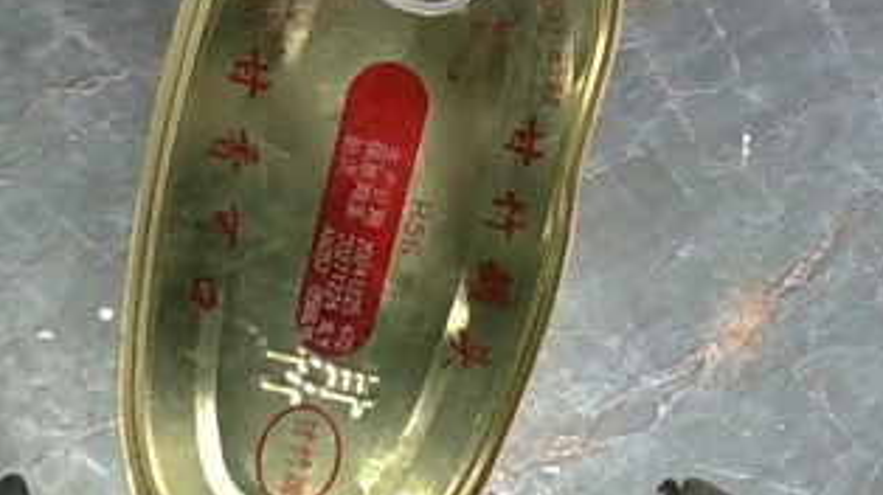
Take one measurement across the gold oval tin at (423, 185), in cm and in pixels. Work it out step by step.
True size ~ 7.1 cm
Opposite edges: (156, 123), (572, 221)
Apparent size = sqrt((572 - 156)**2 + (221 - 123)**2) = 427 px
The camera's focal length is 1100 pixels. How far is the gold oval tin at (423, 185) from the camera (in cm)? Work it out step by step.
Depth = focal length * true size / apparent size = 1100 * 7.1 / 427 = 18.3 cm
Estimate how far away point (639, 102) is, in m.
0.222
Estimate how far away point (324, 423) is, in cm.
19.6
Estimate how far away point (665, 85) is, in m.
0.222
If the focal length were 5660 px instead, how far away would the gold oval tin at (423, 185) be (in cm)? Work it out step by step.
Depth = focal length * true size / apparent size = 5660 * 7.1 / 427 = 94.1 cm
